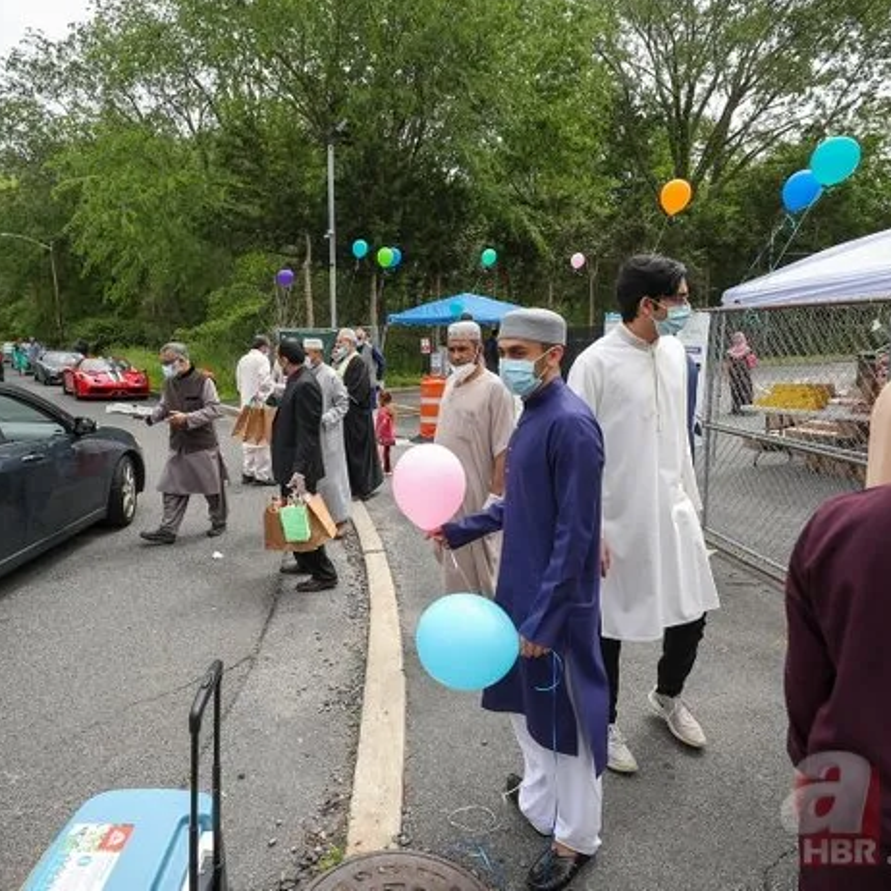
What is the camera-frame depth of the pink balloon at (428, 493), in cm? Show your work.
Opposite edges: (427, 443), (427, 532)
Actual size across the line of sight ≈ 34.2 cm
Apparent size = 532 − 443 = 89 px
Focal length ≈ 680 px
Distance = focal length × actual size ÷ apparent size = 680 × 34.2 ÷ 89 = 261.3 cm
